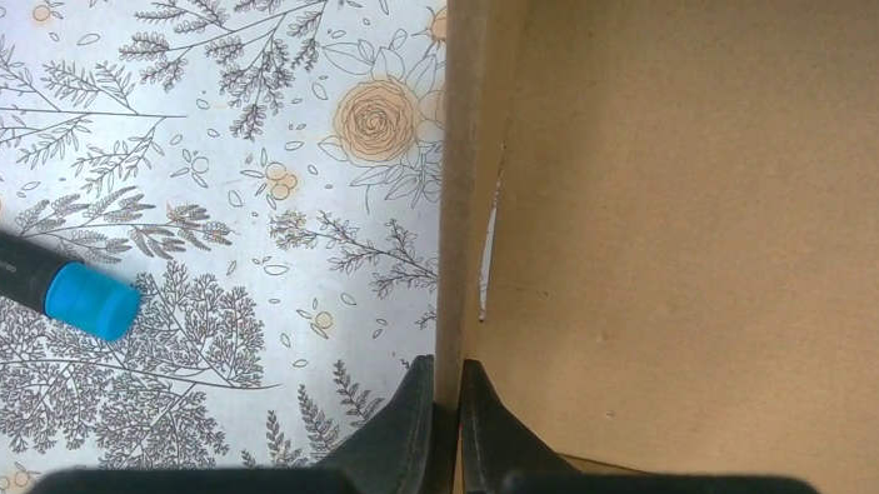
| end effector lateral offset to the cardboard near (734,328) | 97 mm right |
| the blue-capped marker left-right relation to gripper | left |
| lens-to-cardboard near (734,328) distance | 185 mm |
